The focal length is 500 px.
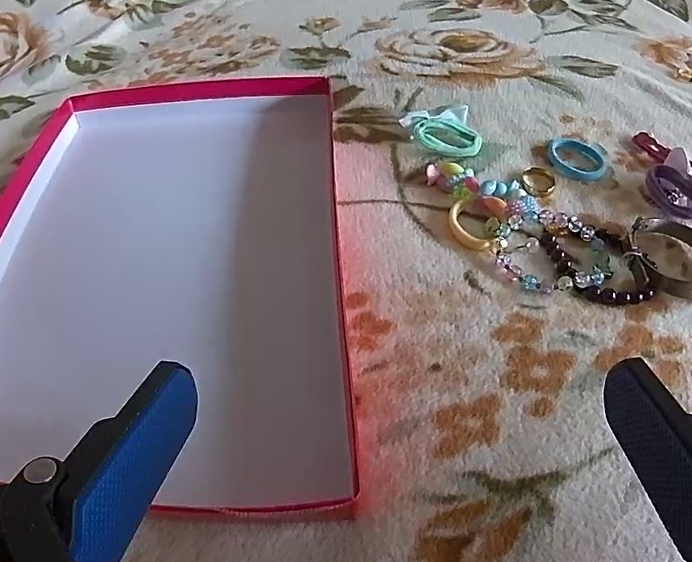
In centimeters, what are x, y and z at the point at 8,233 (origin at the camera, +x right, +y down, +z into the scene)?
(-21.5, -2.2, 26.1)

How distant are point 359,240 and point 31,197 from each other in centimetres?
22.6

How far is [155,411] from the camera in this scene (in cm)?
9.2

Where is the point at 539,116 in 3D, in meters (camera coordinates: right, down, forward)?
(0.142, -0.120, 0.333)

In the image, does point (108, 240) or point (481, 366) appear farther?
point (108, 240)

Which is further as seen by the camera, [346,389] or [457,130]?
[457,130]

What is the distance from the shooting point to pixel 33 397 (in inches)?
8.18

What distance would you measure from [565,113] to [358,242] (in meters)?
0.199

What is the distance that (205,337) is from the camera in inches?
9.12

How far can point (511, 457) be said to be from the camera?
18.0 cm

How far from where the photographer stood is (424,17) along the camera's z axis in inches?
17.57

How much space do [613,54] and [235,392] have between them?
1.482 ft

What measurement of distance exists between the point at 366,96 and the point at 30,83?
1.192 feet

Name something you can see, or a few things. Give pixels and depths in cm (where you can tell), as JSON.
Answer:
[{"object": "pink-rimmed white tray", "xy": [205, 262], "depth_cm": 26.2}, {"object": "gold watch", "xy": [687, 254], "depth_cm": 24.0}, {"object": "blue ring", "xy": [578, 160]}]

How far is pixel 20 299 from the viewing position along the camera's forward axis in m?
0.244

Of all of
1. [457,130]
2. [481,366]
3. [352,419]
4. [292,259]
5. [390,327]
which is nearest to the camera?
[352,419]

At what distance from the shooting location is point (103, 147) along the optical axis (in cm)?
32.9

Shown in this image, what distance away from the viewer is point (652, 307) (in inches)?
8.58
